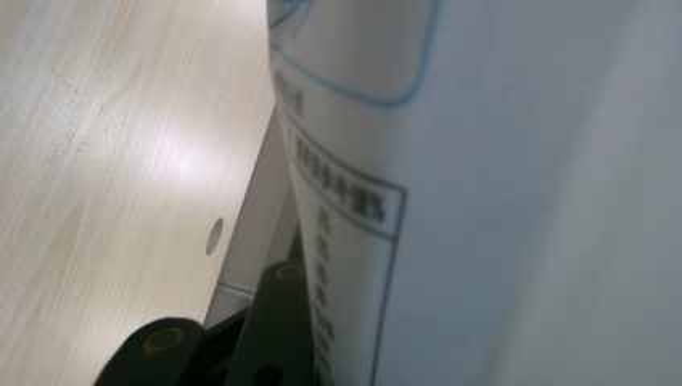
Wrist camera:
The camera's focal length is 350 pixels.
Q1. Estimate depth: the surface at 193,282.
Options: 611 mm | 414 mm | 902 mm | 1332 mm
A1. 414 mm

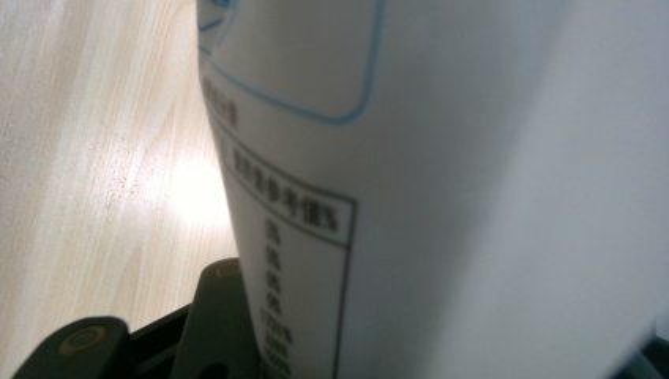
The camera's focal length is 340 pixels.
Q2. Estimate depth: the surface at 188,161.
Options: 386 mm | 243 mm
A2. 243 mm

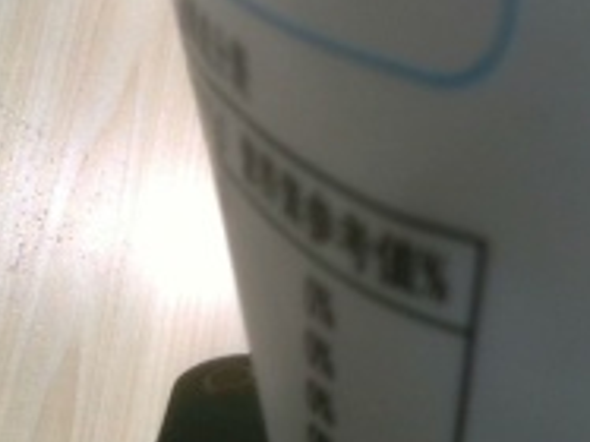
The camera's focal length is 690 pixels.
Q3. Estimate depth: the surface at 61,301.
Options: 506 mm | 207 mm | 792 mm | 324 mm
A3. 207 mm

